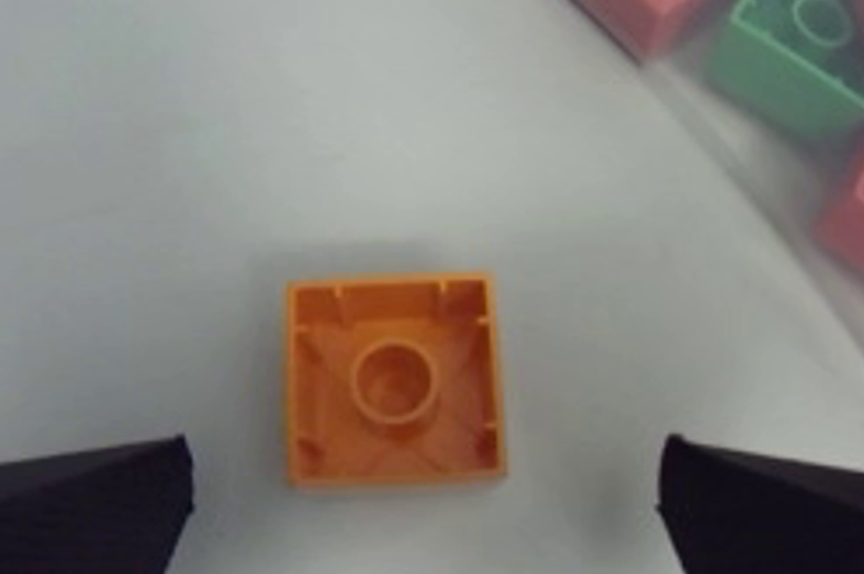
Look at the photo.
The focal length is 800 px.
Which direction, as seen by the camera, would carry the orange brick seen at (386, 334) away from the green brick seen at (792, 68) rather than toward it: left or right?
Left
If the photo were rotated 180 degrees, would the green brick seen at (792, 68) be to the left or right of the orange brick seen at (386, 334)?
Left
